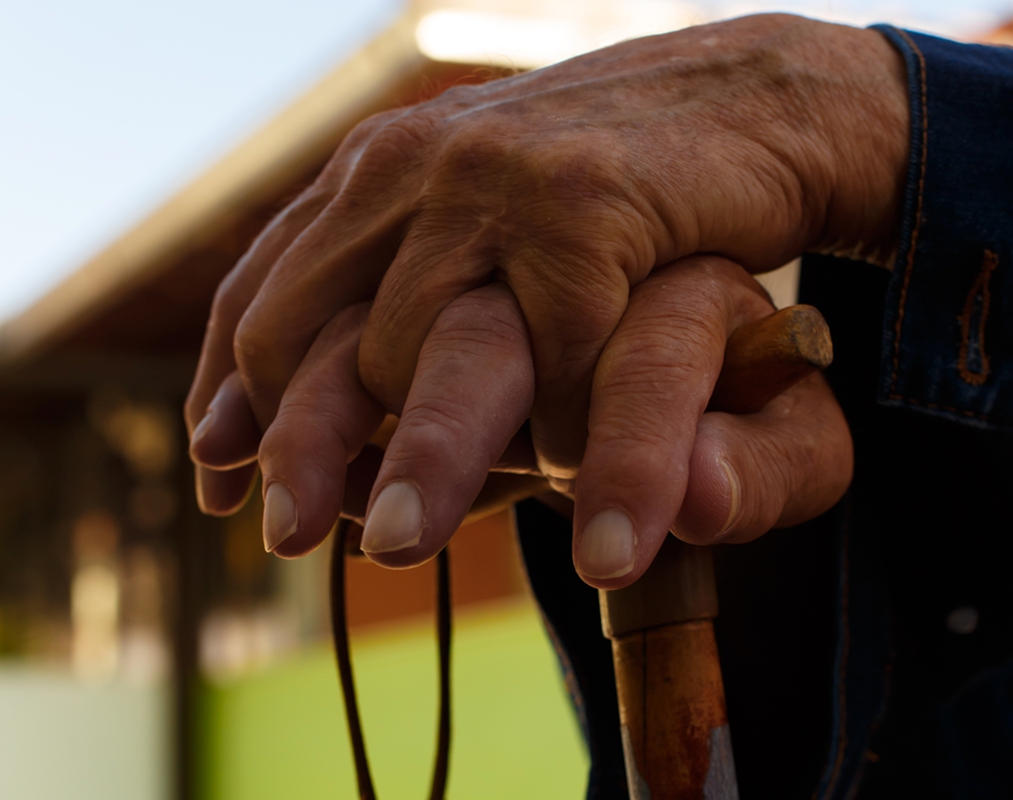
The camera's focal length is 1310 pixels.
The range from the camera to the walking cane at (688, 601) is 27 centimeters.
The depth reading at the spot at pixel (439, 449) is 24 centimeters.
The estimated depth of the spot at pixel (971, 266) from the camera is 28 centimeters.
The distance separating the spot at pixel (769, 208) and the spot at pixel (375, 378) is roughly 9 centimeters.
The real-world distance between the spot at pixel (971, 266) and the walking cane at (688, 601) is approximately 10 centimeters.
